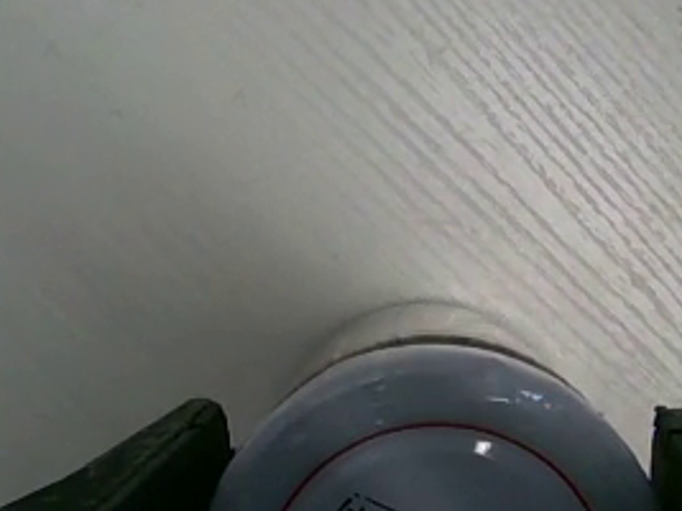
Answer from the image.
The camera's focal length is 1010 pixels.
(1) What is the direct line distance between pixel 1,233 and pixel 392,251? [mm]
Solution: Around 81 millimetres.
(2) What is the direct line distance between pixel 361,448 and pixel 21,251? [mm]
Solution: Around 121 millimetres.
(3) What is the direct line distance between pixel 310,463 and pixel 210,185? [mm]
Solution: Around 106 millimetres.
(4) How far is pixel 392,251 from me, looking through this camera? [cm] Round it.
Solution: Depth: 22 centimetres.
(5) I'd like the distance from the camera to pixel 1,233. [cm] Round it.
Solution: I'd say 22 centimetres.
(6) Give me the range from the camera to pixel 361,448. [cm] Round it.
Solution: 12 centimetres or so.
